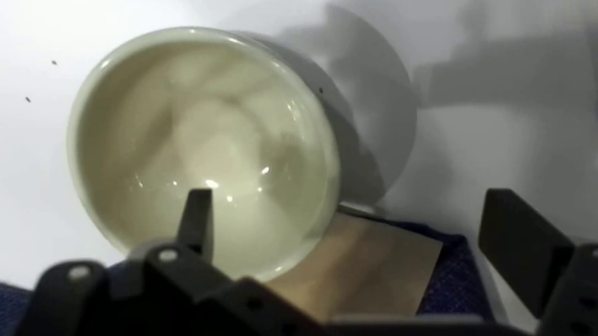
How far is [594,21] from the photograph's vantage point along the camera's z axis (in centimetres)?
24.3

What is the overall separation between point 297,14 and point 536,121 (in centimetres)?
13.3

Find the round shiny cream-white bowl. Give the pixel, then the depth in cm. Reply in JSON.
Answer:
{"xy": [214, 136], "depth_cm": 26.5}

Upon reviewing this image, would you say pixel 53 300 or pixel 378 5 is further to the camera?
pixel 378 5

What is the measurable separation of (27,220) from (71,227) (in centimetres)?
3.1

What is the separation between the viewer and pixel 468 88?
10.25 inches

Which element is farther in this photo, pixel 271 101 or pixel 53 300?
pixel 271 101

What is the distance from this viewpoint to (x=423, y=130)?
0.27 meters

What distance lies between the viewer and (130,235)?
23.8 centimetres

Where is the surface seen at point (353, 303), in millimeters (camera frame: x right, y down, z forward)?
(31, 80, 302)

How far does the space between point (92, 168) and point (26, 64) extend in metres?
0.10

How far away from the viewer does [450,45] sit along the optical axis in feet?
0.83

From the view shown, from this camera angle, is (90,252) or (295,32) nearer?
(295,32)

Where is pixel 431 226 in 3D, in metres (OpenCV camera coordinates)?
(0.075, 0.033, 0.294)

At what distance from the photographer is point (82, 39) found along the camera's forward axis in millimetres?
265

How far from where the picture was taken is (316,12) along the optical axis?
251 mm

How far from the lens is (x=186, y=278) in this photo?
0.11 metres

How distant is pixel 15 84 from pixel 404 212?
239mm
